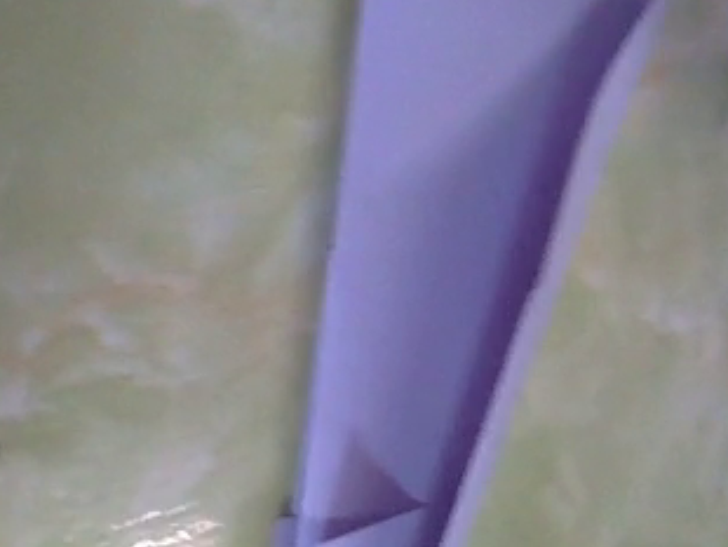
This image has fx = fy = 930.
### Compute the depth difference, the spot at pixel (381,10) minus the spot at pixel (179,17).
(1) 0.046 m
(2) 0.160 m
(3) 0.025 m
(4) 0.086 m
3

### So how far away from us is the plane at (442,318) in this picture?
(1) 0.383 m
(2) 0.252 m
(3) 0.110 m
(4) 0.167 m
4

### Give me the depth of the spot at pixel (609,531).
(1) 0.515 m
(2) 0.135 m
(3) 0.329 m
(4) 0.210 m
4

